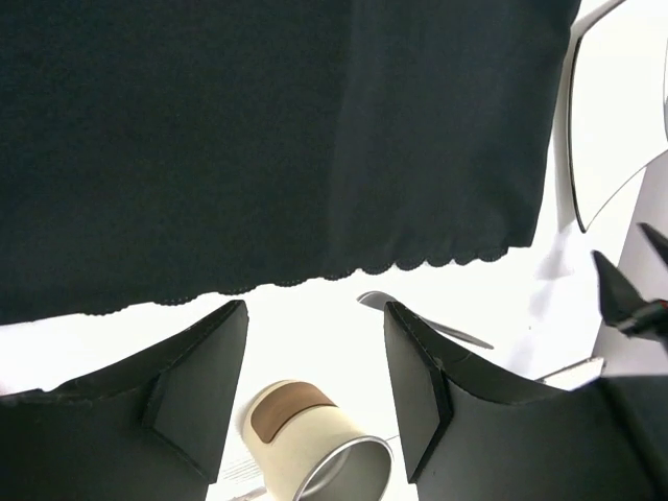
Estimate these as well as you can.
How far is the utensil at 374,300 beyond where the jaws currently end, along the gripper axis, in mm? 97 millimeters.
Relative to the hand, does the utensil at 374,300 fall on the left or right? Right.
